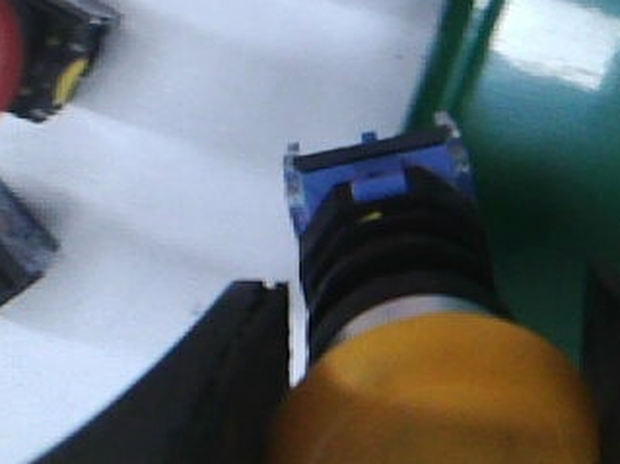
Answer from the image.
the white table @ (278, 111) camera range ... 272 mm
distance from camera to the spot at pixel (138, 457) ... 83 mm
z offset the spot at pixel (605, 156) from the spot at pixel (302, 430) ... 93 mm
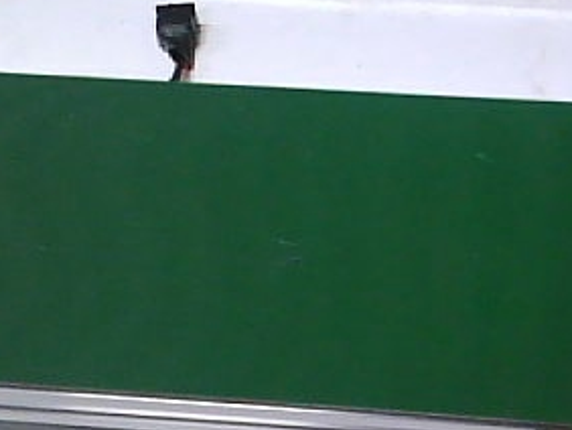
the spot at pixel (209, 140) camera range ... 396 mm
distance from camera to the spot at pixel (384, 130) ... 389 mm
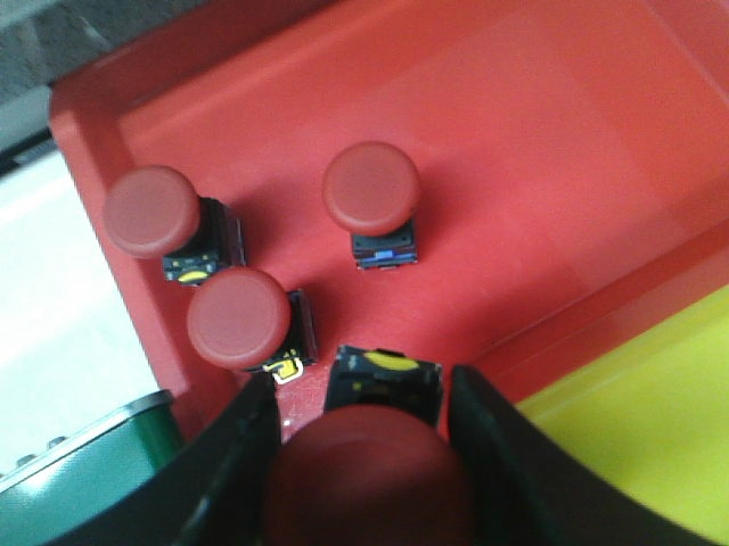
the spot at pixel (402, 488) camera range ... 87 mm
distance from camera to the red button @ (369, 484) ... 88 mm
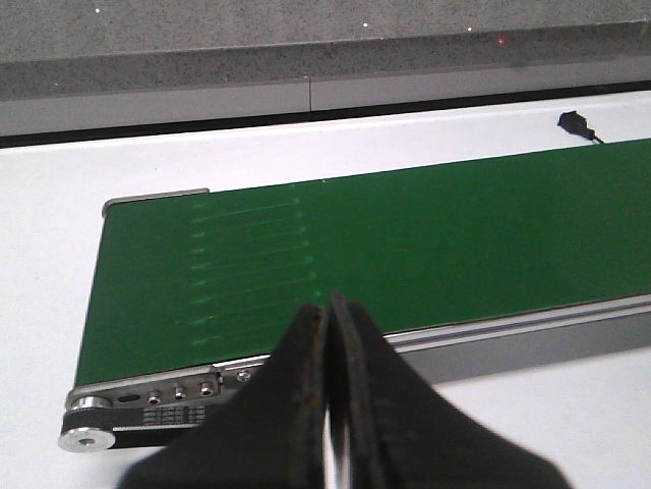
the spot at pixel (286, 455) camera range ... 60 mm
distance from camera to the green belt @ (407, 245) ... 351 mm
